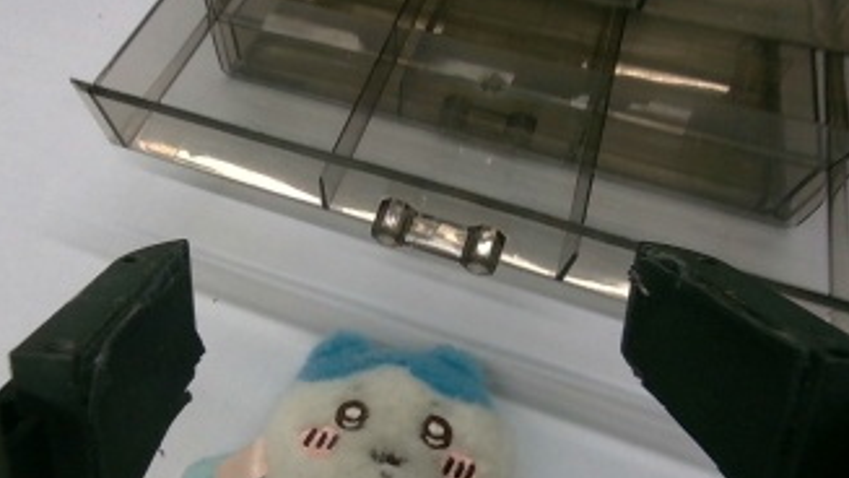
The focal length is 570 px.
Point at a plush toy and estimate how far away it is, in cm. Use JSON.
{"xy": [388, 437], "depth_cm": 13.5}
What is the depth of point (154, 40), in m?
0.181
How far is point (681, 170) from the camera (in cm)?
21.0
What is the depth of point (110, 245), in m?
0.205
